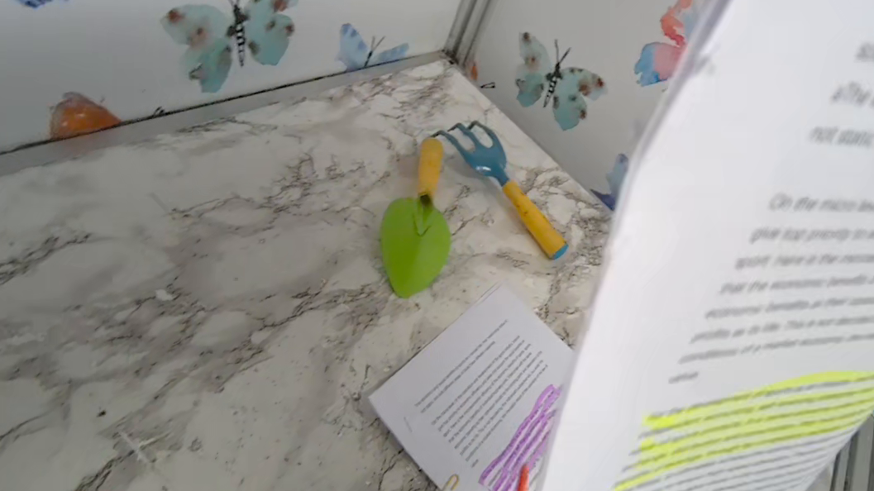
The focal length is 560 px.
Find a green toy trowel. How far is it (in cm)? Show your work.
Pixel: (413, 234)
Edge pixels: (383, 220), (443, 215)
Apparent size = √((443 − 383)² + (220 − 215)²) = 60 px
True size ≈ 6.2 cm
Depth = focal length × true size ÷ apparent size = 560 × 6.2 ÷ 60 = 57.9 cm
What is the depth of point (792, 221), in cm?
9.6
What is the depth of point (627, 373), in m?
0.107
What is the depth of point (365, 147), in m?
0.616
